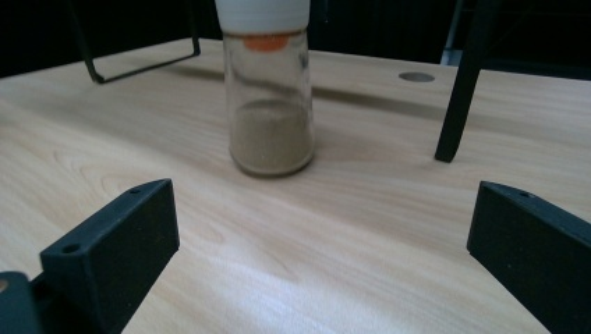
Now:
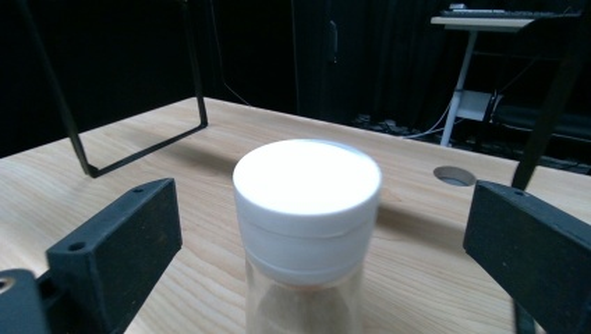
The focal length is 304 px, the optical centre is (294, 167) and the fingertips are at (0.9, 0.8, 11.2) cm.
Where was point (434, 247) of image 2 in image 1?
[388, 111]
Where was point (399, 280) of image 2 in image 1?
[354, 126]
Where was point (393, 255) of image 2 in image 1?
[352, 115]
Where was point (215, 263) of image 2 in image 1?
[207, 122]
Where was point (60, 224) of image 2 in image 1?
[75, 108]
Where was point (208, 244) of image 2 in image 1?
[201, 113]
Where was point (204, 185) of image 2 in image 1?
[197, 86]
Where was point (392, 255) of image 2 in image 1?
[350, 115]
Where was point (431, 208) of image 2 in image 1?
[391, 93]
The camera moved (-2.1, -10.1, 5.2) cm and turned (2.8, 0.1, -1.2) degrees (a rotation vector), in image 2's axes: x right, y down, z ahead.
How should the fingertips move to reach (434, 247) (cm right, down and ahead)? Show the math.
In image 1: (388, 111)
Lens distortion: small
Corrected for the turn = (388, 111) rotated by (-2.8, -0.1, 1.2) degrees = (388, 128)
Disparity in y = 128 - 247 = -119 px
Pixels from centre = 128 - 167 = -39 px
Depth = (focal length * move down - pixels from centre * move ahead) / disparity = (304 * (-10.1) - (-39) * 5.2) / (-119) = (-3070.4 - (-202.8)) / (-119) = -2867.6 / (-119) = 24.1 cm
Right of the camera = (x - centre x) * depth / focal length = (434 - 294) * 24.1 / 304 = 11.1 cm
Down from the camera = (y - centre y) * depth / focal length = (247 - 167) * 24.1 / 304 = 6.3 cm
Offset = (right, down, depth) - fingertips = (11.1, 6.3, 24.1) - (0.9, 0.8, 11.2) = (10.2, 5.5, 12.9) cm
Between the fingers? no
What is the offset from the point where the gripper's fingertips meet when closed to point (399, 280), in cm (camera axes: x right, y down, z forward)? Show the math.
In image 1: (354, 126)
Lens distortion: small
Corrected for the turn = (354, 126) rotated by (-2.8, -0.1, 1.2) degrees = (354, 142)
Disparity in y = 142 - 280 = -138 px
Pixels from centre = 142 - 167 = -25 px
Depth = (focal length * move down - pixels from centre * move ahead) / disparity = (304 * (-10.1) - (-25) * 5.2) / (-138) = (-3070.4 - (-130)) / (-138) = -2940.4 / (-138) = 21.3 cm
Right of the camera = (x - centre x) * depth / focal length = (399 - 294) * 21.3 / 304 = 7.4 cm
Down from the camera = (y - centre y) * depth / focal length = (280 - 167) * 21.3 / 304 = 7.9 cm
Offset = (right, down, depth) - fingertips = (7.4, 7.9, 21.3) - (0.9, 0.8, 11.2) = (6.5, 7.1, 10.1) cm
Between the fingers? no
